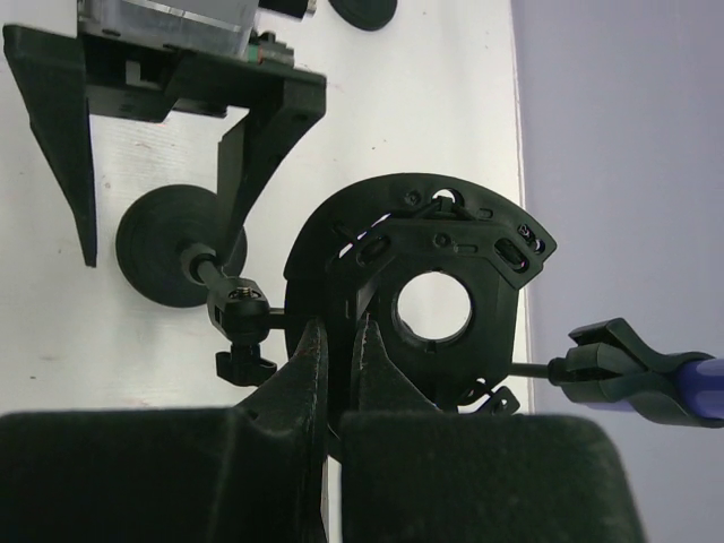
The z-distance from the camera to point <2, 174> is 357 mm.
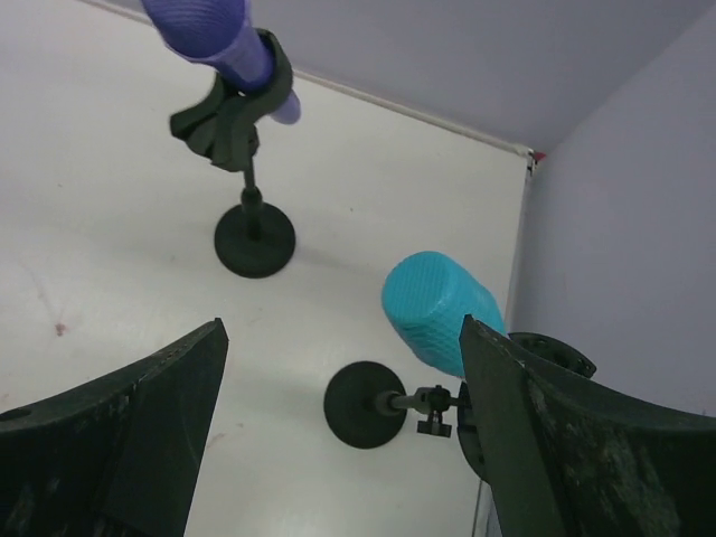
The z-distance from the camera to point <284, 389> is 564 mm.
